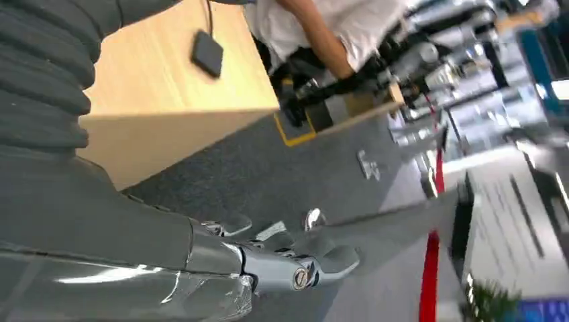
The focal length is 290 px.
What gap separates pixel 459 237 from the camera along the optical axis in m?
0.954

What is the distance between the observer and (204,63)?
45.4 centimetres

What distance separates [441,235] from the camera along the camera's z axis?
103.3 centimetres
